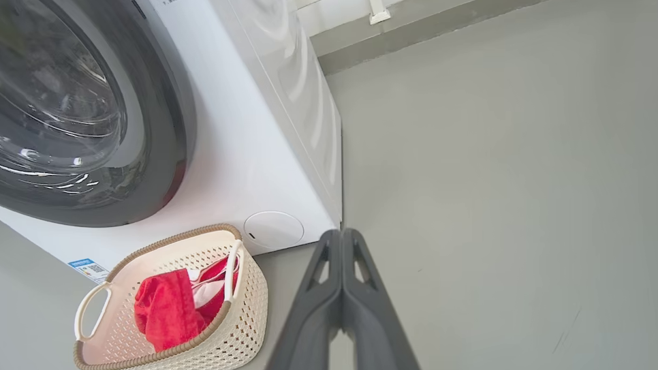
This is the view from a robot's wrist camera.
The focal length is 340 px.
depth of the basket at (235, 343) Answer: Looks like 45 centimeters.
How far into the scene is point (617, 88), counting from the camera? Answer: I'd say 59 centimeters.
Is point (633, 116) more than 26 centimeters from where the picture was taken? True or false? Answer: True
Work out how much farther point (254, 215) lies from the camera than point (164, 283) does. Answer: 11 centimeters behind.
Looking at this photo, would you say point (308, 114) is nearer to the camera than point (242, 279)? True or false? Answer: False
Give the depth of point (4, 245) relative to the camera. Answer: The depth is 117 centimeters.
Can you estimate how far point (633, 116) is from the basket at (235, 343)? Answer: Looks like 72 centimeters.
